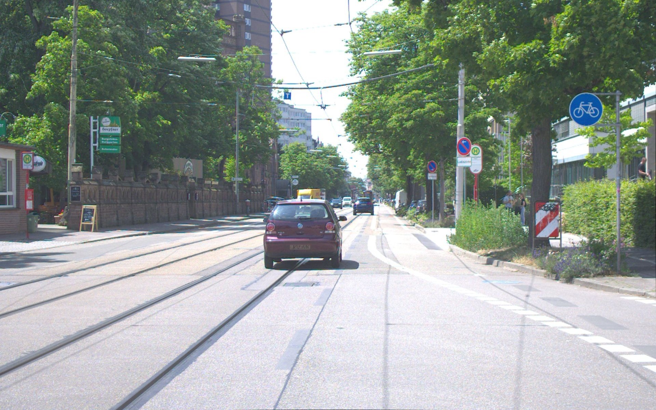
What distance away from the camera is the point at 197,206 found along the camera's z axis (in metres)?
78.5

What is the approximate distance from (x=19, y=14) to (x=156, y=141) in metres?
10.9

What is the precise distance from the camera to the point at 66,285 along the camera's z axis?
21.3 m

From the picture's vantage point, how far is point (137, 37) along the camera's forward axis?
59.5 meters

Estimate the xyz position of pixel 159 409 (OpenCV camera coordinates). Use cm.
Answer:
(-121, 151, 851)

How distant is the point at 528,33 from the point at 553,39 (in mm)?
2009

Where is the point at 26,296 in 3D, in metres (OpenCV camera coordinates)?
(-4.76, 1.51, 18.64)

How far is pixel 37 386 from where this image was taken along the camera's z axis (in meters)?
9.51

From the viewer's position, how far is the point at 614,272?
69.0 ft

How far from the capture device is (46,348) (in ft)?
39.3

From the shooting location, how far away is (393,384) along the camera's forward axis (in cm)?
952

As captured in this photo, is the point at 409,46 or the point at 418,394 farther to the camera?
the point at 409,46

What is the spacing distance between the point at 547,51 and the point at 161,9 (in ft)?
148

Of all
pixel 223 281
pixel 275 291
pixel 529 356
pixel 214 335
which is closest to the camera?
pixel 529 356

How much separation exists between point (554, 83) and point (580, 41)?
1.41m

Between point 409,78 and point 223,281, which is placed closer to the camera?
point 223,281

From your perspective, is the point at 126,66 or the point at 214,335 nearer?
the point at 214,335

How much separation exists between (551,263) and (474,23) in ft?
16.6

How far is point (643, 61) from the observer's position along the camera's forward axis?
817 inches

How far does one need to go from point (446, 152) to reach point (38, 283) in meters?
42.0

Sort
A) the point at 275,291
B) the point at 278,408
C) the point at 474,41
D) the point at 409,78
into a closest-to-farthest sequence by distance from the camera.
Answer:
the point at 278,408
the point at 275,291
the point at 474,41
the point at 409,78

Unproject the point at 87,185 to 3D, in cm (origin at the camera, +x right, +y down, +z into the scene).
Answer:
(-1029, -66, 5067)

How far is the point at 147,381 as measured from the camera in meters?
9.82
